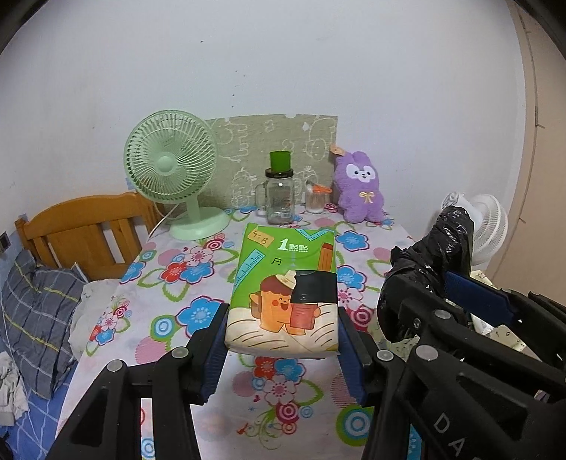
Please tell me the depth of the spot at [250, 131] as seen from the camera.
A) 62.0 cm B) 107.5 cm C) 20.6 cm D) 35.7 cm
A)
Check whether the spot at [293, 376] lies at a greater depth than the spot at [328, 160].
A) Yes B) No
B)
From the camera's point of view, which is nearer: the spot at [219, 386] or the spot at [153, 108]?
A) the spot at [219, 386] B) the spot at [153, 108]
A)
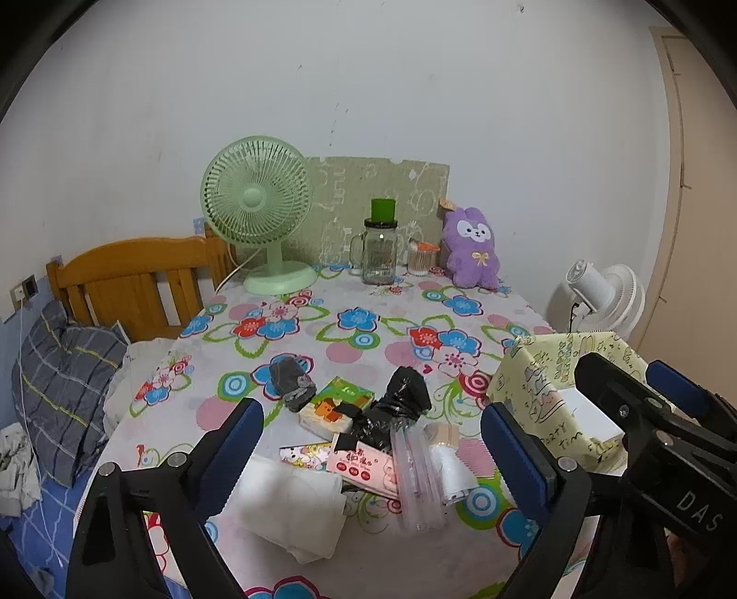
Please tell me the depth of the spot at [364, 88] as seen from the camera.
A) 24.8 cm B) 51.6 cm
B)
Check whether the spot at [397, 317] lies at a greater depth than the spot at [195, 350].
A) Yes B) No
A)
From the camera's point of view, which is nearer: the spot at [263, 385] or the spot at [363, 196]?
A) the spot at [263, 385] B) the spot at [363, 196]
A)
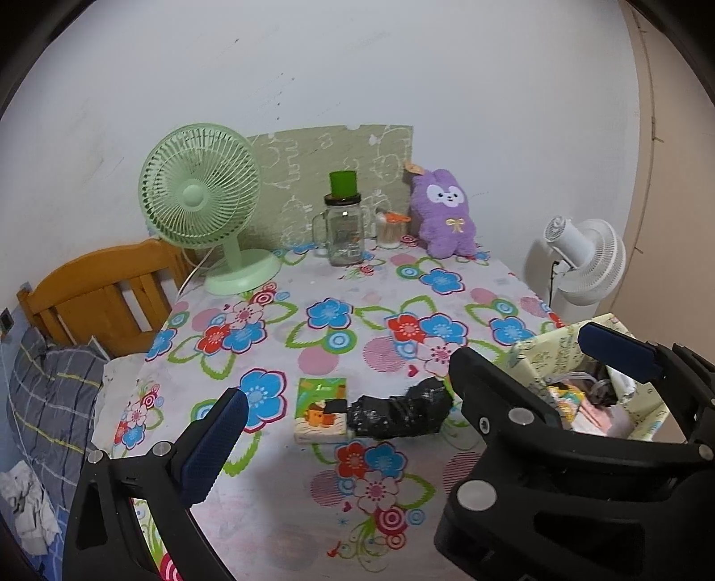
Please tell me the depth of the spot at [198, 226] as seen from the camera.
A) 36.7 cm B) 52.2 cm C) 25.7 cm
A)
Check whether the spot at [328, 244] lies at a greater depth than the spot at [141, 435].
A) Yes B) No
A)
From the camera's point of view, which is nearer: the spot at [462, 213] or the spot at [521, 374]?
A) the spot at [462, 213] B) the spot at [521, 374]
B)
